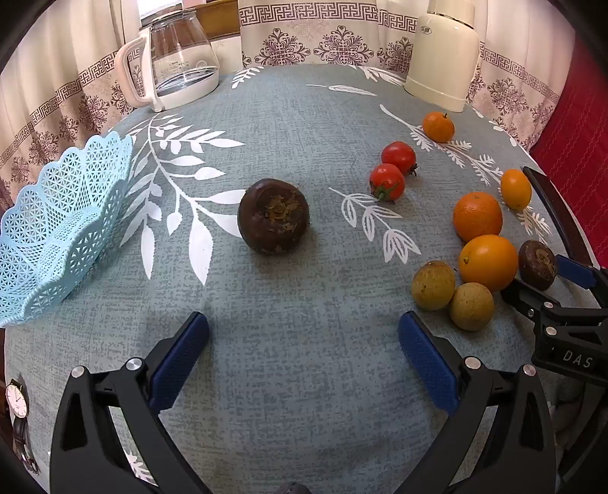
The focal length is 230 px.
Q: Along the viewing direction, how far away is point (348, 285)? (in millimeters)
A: 122 millimeters
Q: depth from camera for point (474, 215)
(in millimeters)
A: 120 millimeters
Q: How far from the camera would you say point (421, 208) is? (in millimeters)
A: 155 millimeters
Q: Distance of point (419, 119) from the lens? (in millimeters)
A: 247 millimeters
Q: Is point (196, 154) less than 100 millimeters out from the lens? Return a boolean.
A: False
